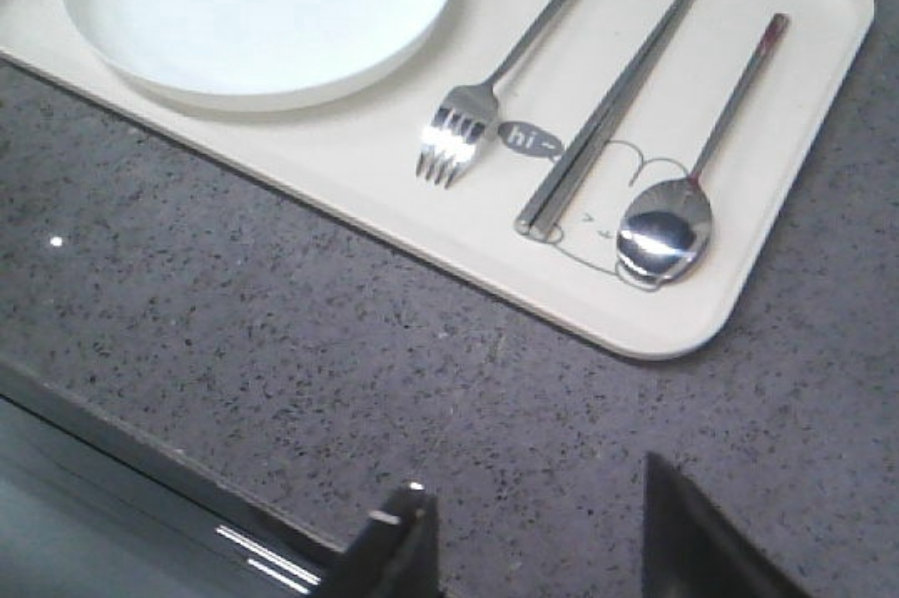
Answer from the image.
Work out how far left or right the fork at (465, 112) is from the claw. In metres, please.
Approximately 0.033 metres left.
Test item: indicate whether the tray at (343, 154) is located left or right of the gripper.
Left!
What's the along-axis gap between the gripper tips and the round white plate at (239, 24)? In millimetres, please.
317 millimetres more.
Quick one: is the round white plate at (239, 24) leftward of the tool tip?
yes
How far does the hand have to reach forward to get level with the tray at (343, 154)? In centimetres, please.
The tray at (343, 154) is 26.3 centimetres ahead.
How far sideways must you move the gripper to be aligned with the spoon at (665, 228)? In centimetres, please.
5.2 centimetres right.
